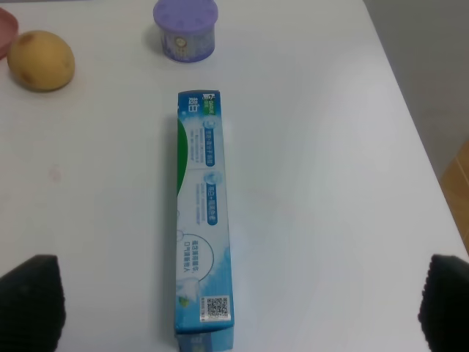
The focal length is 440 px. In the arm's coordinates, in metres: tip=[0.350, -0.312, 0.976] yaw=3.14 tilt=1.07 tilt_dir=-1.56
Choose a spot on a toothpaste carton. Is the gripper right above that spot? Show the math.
Toothpaste carton: pixel (201, 221)
Going straight down, the gripper lands: below the image
Error right in the image: about -0.032 m
Error up in the image: about 0.137 m
Image right, in the arm's axes = (cos(yaw), sin(yaw)) = (cos(3.14), sin(3.14)) = (-1.000, 0.002)
Image up, in the arm's axes = (-sin(yaw), cos(yaw)) = (-0.002, -1.000)
Move = error right * image right + error up * image up = -0.032 * (-1.000, 0.002) + 0.137 * (-0.002, -1.000) = (0.032, -0.137) m
New position = tip + move = (0.350, -0.312) + (0.032, -0.137) = (0.382, -0.449) m
Length of the move = sqrt(0.032^2 + (-0.137)^2) = 0.141 m
Lined up (within 0.02 m)? 0.141 >= 0.02, so no
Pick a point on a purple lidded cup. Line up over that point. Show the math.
Purple lidded cup: pixel (187, 30)
Going straight down, the gripper lands: below the image
Error right in the image: about -0.056 m
Error up in the image: about 0.382 m
Image right, in the arm's axes = (cos(yaw), sin(yaw)) = (cos(3.14), sin(3.14)) = (-1.000, 0.002)
Image up, in the arm's axes = (-sin(yaw), cos(yaw)) = (-0.002, -1.000)
Move = error right * image right + error up * image up = -0.056 * (-1.000, 0.002) + 0.382 * (-0.002, -1.000) = (0.055, -0.382) m
New position = tip + move = (0.350, -0.312) + (0.055, -0.382) = (0.405, -0.694) m
Length of the move = sqrt(0.055^2 + (-0.382)^2) = 0.386 m
Lined up already (within 0.02 m)? 0.386 >= 0.02, so no
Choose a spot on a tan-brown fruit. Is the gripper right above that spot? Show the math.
Tan-brown fruit: pixel (40, 60)
Going straight down, the gripper lands: below the image
Error right in the image: about -0.205 m
Error up in the image: about 0.336 m
Image right, in the arm's axes = (cos(yaw), sin(yaw)) = (cos(3.14), sin(3.14)) = (-1.000, 0.002)
Image up, in the arm's axes = (-sin(yaw), cos(yaw)) = (-0.002, -1.000)
Move = error right * image right + error up * image up = -0.205 * (-1.000, 0.002) + 0.336 * (-0.002, -1.000) = (0.204, -0.336) m
New position = tip + move = (0.350, -0.312) + (0.204, -0.336) = (0.554, -0.648) m
Length of the move = sqrt(0.204^2 + (-0.336)^2) = 0.393 m
Lined up (within 0.02 m)? 0.393 >= 0.02, so no
